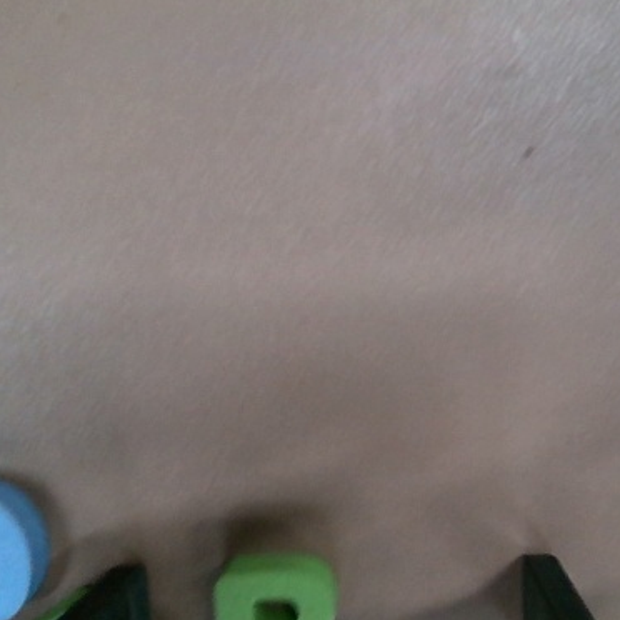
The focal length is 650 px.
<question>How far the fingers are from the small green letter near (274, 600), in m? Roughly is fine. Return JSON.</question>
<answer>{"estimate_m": 0.03}</answer>
